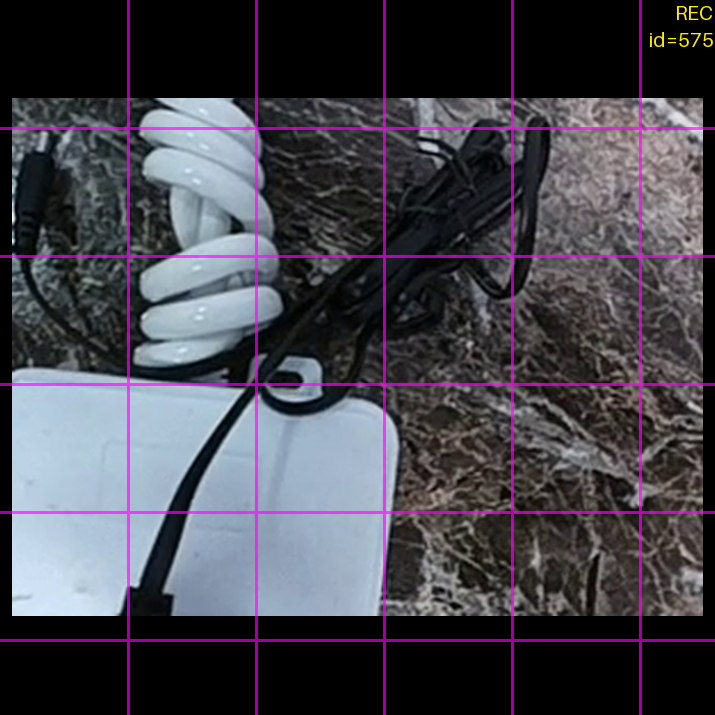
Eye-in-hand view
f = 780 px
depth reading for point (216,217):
0.152 meters
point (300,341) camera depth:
0.145 meters
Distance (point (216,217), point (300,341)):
0.031 meters
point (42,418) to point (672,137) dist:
0.163 meters
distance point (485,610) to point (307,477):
0.062 meters
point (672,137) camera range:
0.186 meters
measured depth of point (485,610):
0.173 meters
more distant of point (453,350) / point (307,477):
point (453,350)
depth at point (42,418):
0.136 meters
